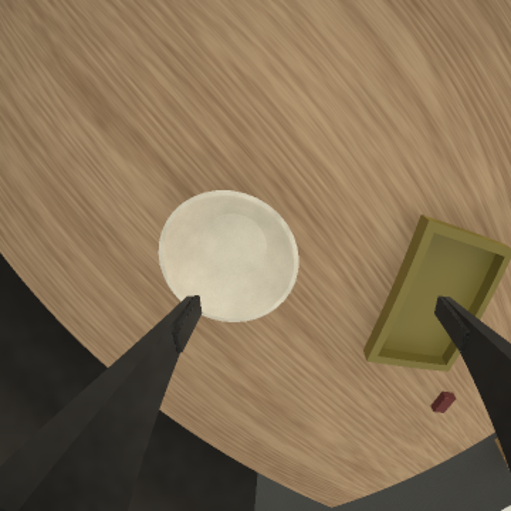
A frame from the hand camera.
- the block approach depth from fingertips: 109 mm
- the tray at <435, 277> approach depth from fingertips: 111 mm
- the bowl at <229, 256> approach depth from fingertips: 105 mm
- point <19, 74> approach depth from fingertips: 100 mm
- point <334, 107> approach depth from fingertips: 108 mm
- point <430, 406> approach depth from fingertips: 120 mm
